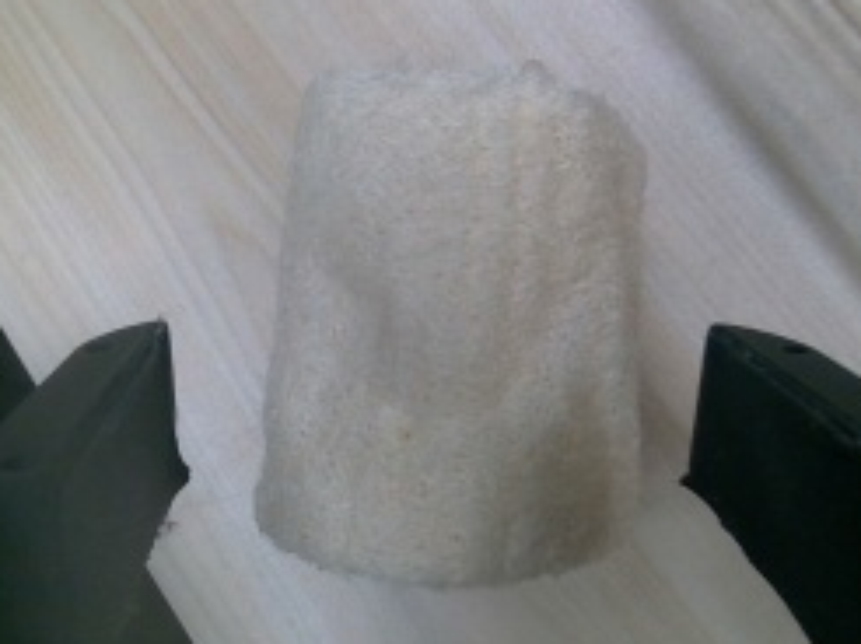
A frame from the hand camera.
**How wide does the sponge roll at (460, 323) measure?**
About 5.7 centimetres.

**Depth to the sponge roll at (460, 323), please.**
About 11.0 centimetres.

